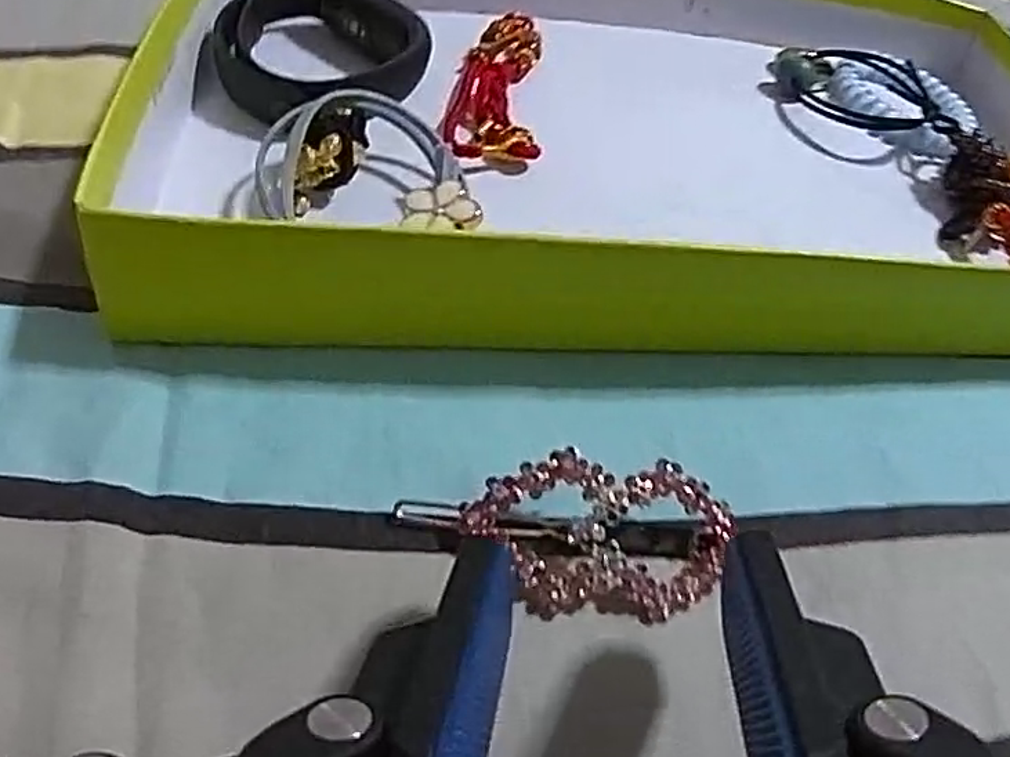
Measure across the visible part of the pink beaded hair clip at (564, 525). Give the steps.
True size ≈ 2.8 cm
Edge pixels: (561, 613), (568, 447)
Size in the image = sqrt((568 - 561)^2 + (613 - 447)^2) = 166 px
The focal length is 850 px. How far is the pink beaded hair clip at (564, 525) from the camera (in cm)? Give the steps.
Depth = focal length * true size / size in the image = 850 * 2.8 / 166 = 14.3 cm
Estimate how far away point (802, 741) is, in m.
0.076
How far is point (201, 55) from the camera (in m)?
0.208
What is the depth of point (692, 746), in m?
0.125
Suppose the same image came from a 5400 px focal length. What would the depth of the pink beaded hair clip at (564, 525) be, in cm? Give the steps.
Depth = focal length * true size / size in the image = 5400 * 2.8 / 166 = 91.1 cm
